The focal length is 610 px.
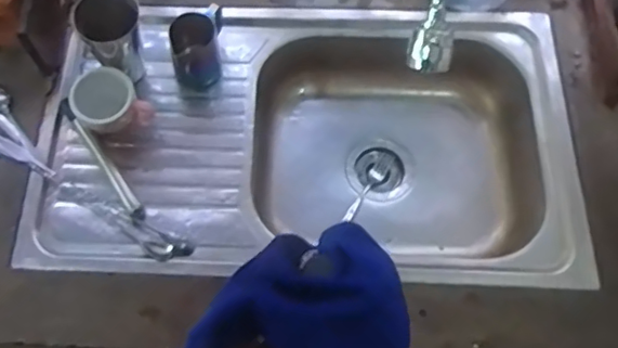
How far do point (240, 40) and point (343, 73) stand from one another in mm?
184

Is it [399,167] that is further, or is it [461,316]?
[399,167]

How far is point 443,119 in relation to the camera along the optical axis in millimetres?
1069

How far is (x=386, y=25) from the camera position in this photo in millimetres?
953

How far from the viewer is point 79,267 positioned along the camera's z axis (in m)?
0.788

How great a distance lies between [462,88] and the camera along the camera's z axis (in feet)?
3.358

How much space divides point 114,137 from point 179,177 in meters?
0.114

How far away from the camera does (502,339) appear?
76.9 cm

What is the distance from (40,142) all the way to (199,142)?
233 mm

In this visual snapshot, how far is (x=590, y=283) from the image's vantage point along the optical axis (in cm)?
80.2

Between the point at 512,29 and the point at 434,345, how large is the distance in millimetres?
497

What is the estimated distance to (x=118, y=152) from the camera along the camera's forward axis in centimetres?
86.5

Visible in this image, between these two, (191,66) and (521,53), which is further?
(521,53)

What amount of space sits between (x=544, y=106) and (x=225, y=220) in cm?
49.8

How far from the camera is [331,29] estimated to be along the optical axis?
3.144ft

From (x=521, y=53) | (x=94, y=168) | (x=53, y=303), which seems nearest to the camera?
(x=53, y=303)

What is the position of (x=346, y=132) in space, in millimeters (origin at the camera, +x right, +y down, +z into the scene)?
(65, -72, 1055)

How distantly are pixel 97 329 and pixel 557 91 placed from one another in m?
0.729

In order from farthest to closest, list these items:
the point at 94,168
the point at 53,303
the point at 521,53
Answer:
the point at 521,53 > the point at 94,168 > the point at 53,303

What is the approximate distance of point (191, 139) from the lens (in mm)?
889

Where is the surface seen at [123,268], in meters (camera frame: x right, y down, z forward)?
(-0.246, 0.125, 0.794)

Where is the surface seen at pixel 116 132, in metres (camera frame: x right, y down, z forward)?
(-0.282, -0.060, 0.864)

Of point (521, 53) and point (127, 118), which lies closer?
point (127, 118)
